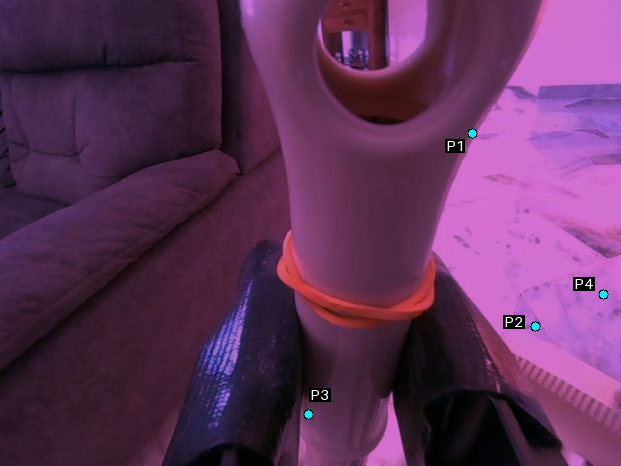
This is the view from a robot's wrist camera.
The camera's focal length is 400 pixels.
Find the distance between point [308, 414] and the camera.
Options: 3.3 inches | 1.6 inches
3.3 inches
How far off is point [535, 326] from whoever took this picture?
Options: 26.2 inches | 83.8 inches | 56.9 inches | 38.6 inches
38.6 inches
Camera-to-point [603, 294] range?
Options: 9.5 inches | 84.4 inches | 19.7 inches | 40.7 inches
40.7 inches
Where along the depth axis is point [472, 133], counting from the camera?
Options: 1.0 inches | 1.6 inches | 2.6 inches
2.6 inches
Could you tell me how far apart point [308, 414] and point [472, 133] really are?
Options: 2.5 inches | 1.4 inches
2.5 inches
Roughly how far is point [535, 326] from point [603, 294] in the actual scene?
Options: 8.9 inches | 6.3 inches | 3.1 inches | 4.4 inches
8.9 inches
